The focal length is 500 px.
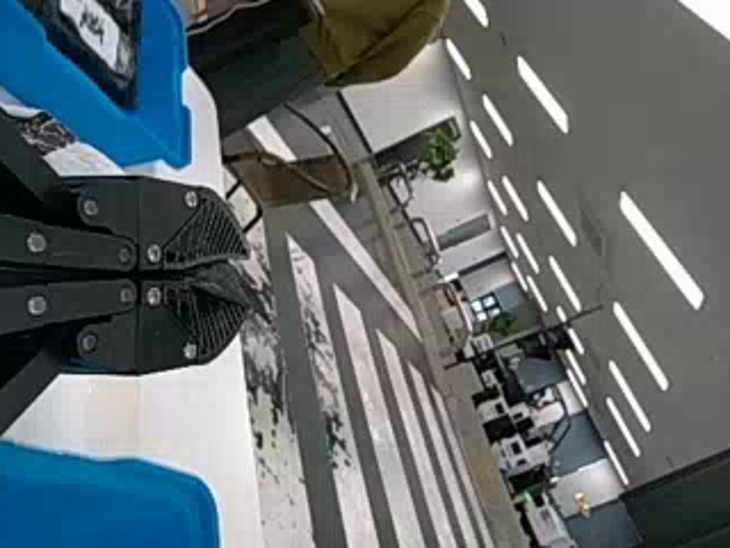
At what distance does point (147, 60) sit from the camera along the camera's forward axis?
2.113 feet

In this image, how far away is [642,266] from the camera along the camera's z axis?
4.774 metres

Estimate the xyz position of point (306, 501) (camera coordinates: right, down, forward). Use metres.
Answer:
(-0.247, 0.982, 2.167)

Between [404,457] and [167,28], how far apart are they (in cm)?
356.0

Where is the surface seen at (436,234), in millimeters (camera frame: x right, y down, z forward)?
(1244, -684, 8428)

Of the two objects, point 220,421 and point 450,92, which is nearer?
point 220,421

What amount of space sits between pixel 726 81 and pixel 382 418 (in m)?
3.020

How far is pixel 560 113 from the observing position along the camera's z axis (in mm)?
5081

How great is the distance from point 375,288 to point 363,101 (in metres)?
3.854

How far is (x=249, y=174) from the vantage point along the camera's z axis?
2.005m

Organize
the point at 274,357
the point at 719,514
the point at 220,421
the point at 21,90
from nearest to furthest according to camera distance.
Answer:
the point at 21,90 → the point at 220,421 → the point at 719,514 → the point at 274,357

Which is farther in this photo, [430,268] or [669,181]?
[430,268]

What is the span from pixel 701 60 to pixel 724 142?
50.4 cm

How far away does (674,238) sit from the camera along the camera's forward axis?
3904mm

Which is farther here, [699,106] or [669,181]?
[669,181]

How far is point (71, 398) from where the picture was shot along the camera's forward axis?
361 mm

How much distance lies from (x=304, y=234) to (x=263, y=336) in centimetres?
159.1

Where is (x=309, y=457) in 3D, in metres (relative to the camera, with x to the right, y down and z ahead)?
(-0.258, 0.867, 2.368)

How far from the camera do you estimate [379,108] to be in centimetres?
805.2

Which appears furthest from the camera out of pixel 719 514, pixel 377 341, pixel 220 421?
pixel 377 341

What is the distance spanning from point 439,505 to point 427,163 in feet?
18.267

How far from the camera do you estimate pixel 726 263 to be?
3302 millimetres

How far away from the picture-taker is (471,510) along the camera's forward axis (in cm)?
514.4
